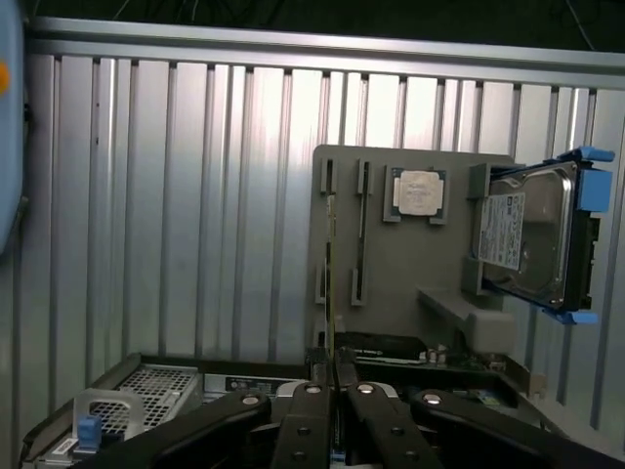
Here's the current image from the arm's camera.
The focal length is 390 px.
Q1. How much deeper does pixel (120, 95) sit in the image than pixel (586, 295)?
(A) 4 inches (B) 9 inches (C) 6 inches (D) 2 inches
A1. (C)

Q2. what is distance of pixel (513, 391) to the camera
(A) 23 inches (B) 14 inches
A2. (B)

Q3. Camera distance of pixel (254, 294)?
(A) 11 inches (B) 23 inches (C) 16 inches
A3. (C)

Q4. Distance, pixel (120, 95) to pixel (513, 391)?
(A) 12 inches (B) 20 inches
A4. (B)

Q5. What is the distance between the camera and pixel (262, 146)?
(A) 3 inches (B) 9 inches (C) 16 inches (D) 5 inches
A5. (C)

